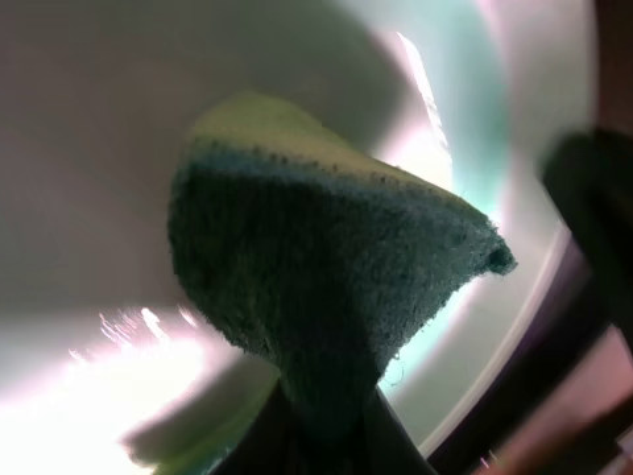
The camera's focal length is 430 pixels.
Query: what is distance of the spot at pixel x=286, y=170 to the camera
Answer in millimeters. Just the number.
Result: 69
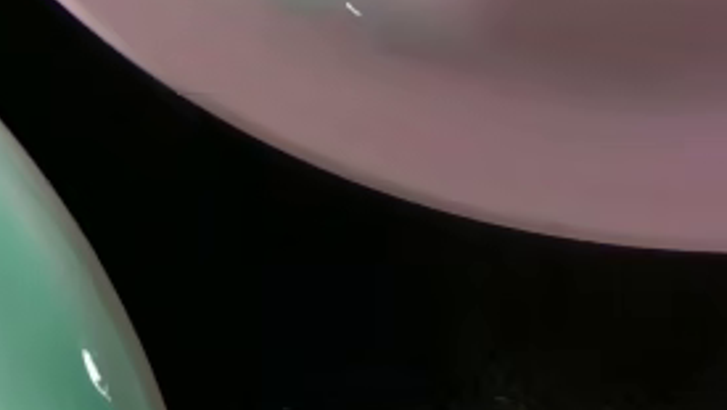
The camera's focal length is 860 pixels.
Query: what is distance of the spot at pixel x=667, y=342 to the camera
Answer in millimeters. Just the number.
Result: 112
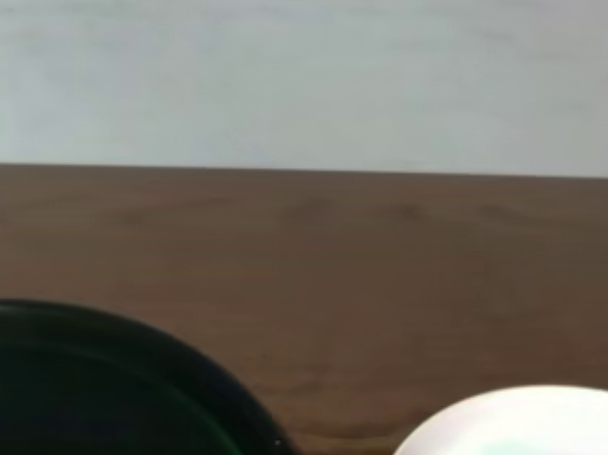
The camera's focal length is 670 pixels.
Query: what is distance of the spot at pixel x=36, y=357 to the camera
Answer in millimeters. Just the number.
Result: 364
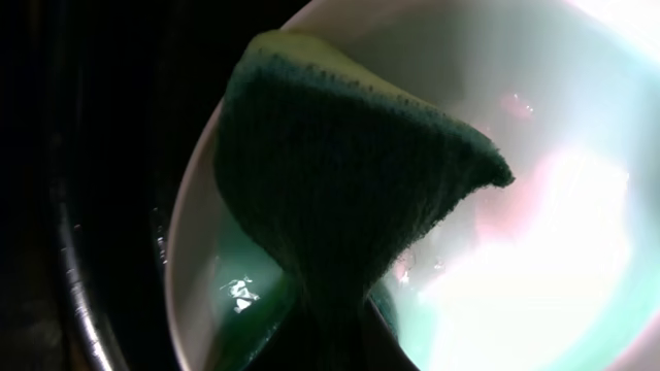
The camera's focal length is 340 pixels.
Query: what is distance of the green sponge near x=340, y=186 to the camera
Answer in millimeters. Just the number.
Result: 77
